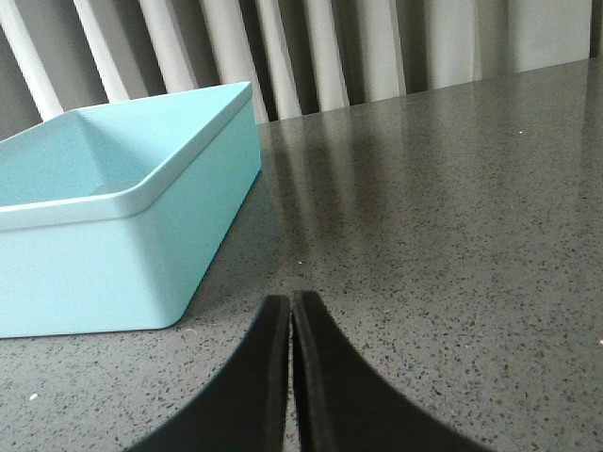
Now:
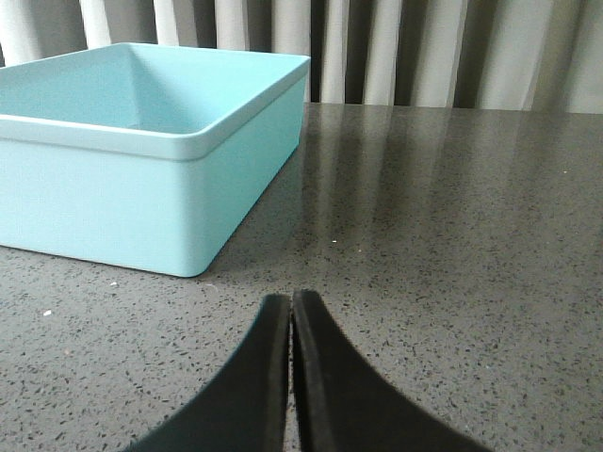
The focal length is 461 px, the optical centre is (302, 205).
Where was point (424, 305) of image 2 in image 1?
[399, 298]
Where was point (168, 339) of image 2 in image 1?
[153, 395]
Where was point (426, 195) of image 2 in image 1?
[390, 187]
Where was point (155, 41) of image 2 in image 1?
[106, 100]
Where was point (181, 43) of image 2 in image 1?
[130, 96]
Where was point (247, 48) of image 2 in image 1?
[194, 84]
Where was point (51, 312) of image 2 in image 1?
[36, 394]
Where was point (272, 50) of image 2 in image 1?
[220, 80]
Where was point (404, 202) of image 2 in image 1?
[370, 200]
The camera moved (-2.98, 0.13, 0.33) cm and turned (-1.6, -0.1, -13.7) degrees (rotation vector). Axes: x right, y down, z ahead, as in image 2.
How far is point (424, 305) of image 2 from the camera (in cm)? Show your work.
Match in image 1: (399, 298)
Lens distortion: small
With the camera's turn undone = (399, 298) rotated by (1.6, 0.1, 13.7) degrees = (376, 305)
Parallax in x = 376 - 424 = -48 px
Pixels from centre = 376 - 302 = 74 px
Depth = (focal length · move right - pixels from centre · move ahead) / parallax = (461 · (-2.98) - 74 · 0.33) / (-48) = (-1373.78 - 24.42) / (-48) = -1398.2 / (-48) = 29.1 cm
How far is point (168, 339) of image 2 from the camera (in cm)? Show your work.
Match in image 1: (153, 395)
Lens distortion: small
With the camera's turn undone = (153, 395) rotated by (1.6, 0.1, 13.7) degrees = (117, 340)
Parallax in x = 117 - 168 = -51 px
Pixels from centre = 117 - 302 = -185 px
Depth = (focal length · move right - pixels from centre · move ahead) / parallax = (461 · (-2.98) - (-185) · 0.33) / (-51) = (-1373.78 - (-61.05)) / (-51) = -1312.73 / (-51) = 25.7 cm
